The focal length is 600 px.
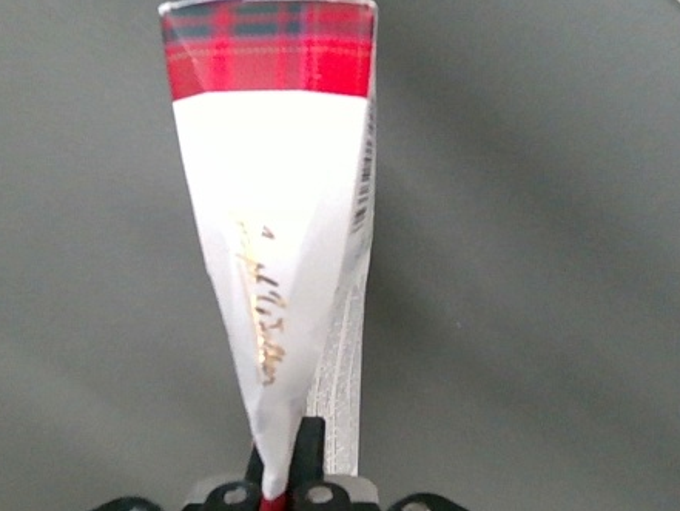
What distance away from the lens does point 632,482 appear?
1.139ft

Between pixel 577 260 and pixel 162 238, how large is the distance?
0.761 feet

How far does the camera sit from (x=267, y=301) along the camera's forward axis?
4.78 inches

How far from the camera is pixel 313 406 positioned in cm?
16.5

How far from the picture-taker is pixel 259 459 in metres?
0.133

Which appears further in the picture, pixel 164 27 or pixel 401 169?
pixel 401 169

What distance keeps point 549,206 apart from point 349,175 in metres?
0.238

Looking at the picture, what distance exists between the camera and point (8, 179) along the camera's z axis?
33.1 cm

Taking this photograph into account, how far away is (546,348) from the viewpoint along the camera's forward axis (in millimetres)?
339

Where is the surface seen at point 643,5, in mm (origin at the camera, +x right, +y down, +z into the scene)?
(162, -133, 319)

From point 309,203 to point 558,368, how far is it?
266mm

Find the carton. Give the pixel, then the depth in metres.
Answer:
(282,260), 0.121 metres

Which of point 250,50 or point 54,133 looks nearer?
point 250,50

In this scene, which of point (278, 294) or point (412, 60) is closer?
point (278, 294)

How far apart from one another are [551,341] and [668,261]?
7.8cm

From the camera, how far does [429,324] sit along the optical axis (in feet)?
1.109

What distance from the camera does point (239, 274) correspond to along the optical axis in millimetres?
121

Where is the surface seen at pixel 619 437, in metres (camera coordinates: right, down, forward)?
(0.160, 0.104, 0.344)
